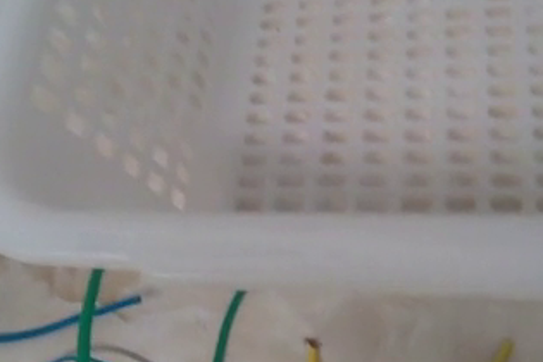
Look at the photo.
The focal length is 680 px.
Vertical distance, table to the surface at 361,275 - 11.0 centimeters.
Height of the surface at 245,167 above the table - 0.0 centimeters.
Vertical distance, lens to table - 23.9 centimeters.
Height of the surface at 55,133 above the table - 8.8 centimeters.
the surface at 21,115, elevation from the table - 10.1 centimeters.
